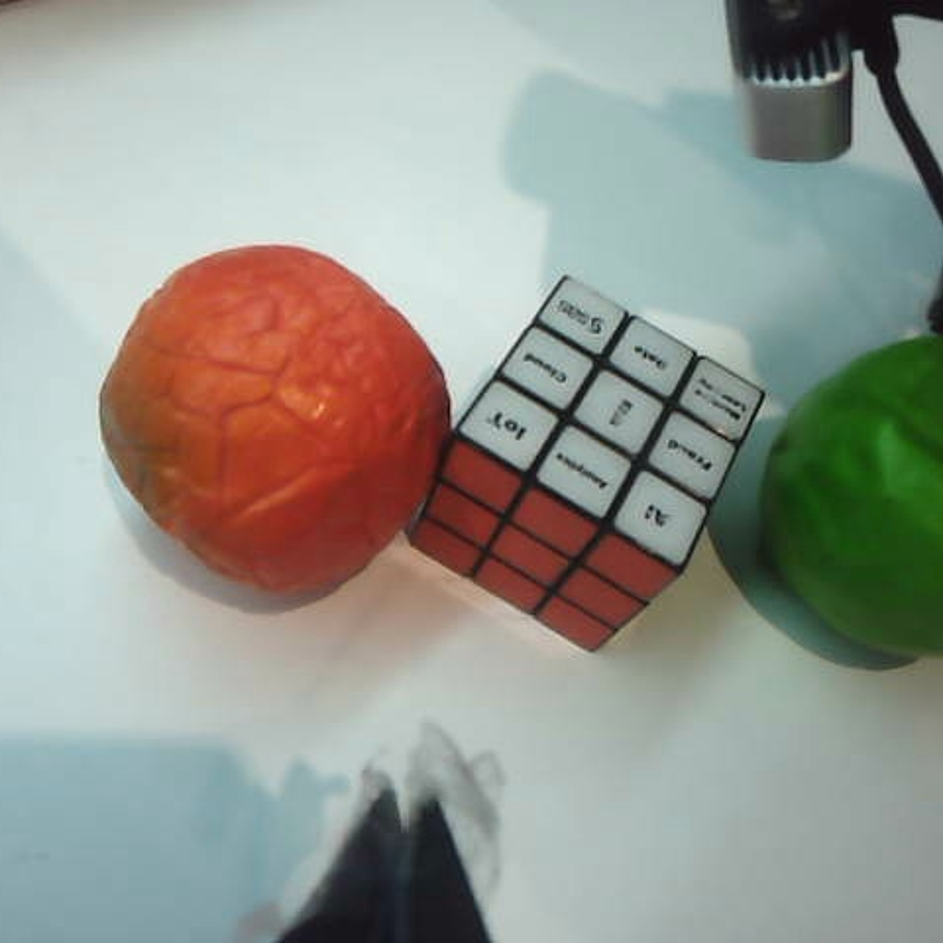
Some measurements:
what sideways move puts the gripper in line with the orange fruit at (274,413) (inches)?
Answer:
1.3 left
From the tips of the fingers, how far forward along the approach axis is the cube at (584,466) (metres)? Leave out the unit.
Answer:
0.104
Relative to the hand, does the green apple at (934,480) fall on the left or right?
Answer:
right
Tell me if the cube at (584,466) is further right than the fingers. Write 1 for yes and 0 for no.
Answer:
1
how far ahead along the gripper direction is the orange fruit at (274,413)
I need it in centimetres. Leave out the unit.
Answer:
8.7
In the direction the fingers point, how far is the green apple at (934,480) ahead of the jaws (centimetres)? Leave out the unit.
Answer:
10.5
